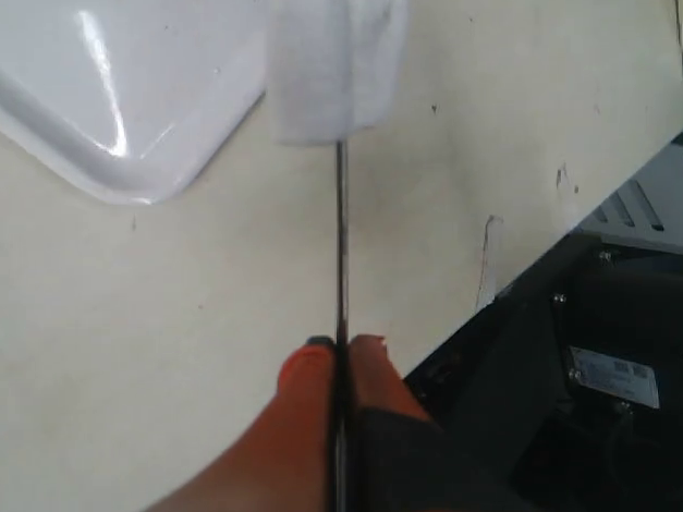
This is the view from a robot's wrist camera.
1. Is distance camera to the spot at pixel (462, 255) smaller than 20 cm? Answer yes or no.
No
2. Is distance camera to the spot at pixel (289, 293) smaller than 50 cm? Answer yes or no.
Yes
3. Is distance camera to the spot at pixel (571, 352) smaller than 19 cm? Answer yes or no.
No
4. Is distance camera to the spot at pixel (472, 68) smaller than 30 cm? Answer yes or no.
No
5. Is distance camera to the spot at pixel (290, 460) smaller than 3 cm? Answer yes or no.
No
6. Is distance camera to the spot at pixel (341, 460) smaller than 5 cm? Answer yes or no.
No
